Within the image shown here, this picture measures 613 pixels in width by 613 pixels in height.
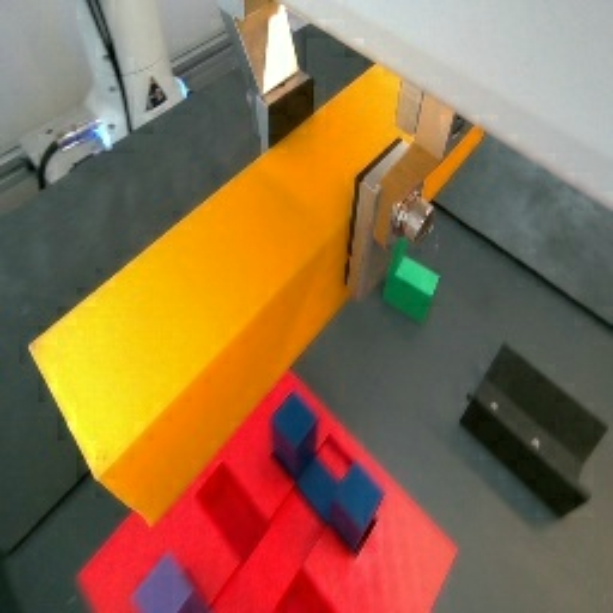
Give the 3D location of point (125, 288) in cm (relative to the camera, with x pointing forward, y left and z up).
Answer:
(11.3, 5.2, 0.5)

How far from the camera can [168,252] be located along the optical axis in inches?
4.74

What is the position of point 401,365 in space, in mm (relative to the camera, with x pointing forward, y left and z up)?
(472, -128, -53)

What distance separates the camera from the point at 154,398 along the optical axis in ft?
0.319

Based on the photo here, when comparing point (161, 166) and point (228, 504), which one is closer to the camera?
point (228, 504)

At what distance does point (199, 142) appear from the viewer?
0.463 meters

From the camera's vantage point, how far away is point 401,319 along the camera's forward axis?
1.658 feet

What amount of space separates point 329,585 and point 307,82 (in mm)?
291

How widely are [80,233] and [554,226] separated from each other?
0.610m

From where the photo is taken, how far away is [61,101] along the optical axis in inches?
29.16

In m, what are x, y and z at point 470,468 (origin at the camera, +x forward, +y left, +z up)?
(0.411, -0.189, -0.132)

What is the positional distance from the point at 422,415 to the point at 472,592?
0.141m

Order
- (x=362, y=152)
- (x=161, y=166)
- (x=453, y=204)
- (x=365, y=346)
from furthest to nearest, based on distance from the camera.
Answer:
(x=453, y=204)
(x=365, y=346)
(x=161, y=166)
(x=362, y=152)

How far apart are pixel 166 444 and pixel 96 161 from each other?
37.9cm

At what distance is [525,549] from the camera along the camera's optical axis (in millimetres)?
373

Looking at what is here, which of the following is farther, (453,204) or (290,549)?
(453,204)

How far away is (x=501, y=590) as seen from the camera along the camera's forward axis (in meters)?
0.356

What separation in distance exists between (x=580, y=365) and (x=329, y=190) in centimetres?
49.1

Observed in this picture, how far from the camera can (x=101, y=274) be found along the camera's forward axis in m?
0.406

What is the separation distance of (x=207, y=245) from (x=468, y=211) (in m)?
0.563

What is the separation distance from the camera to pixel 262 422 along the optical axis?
37.6cm

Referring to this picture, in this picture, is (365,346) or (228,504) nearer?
(228,504)

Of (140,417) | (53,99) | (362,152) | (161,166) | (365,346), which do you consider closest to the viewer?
(140,417)
